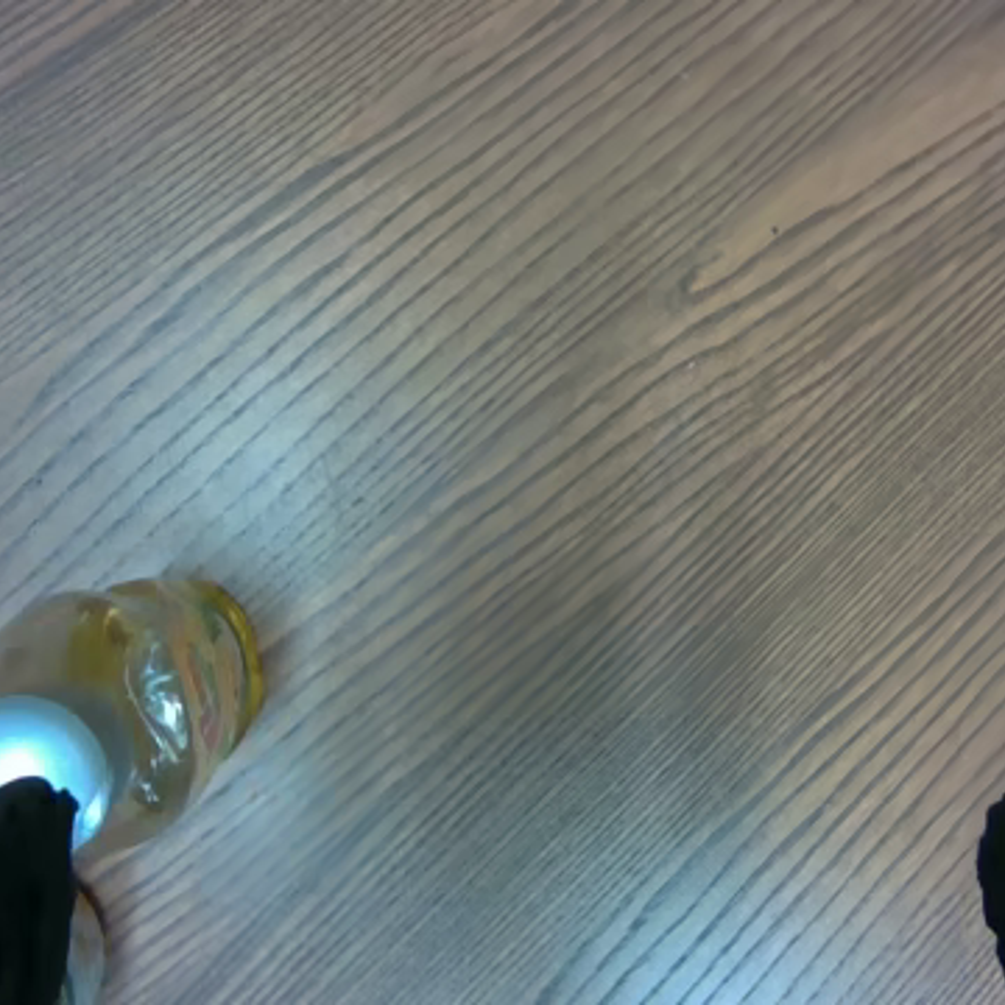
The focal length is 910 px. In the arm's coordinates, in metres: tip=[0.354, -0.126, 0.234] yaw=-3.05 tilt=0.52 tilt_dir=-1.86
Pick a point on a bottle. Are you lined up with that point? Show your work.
Bottle: pixel (115, 682)
Going straight down, the gripper lands at: (415, 628)
Gap right in the image ≈ -0.069 m
Gap up in the image ≈ 0.000 m
Image right, in the arm's axes = (cos(yaw), sin(yaw)) = (cos(-3.05), sin(-3.05)) = (-0.996, -0.091)
Image up, in the arm's axes = (-sin(yaw), cos(yaw)) = (0.091, -0.996)
Move = gap right × image right + gap up × image up = -0.069 × (-0.996, -0.091) + 0.000 × (0.091, -0.996) = (0.069, 0.006) m
Target = tip + move = (0.354, -0.126) + (0.069, 0.006) = (0.423, -0.120) m
Length of the move = √(0.069² + 0.006²) = 0.069 m
Lined up (within 0.02 m)? 0.069 ≥ 0.02, so no
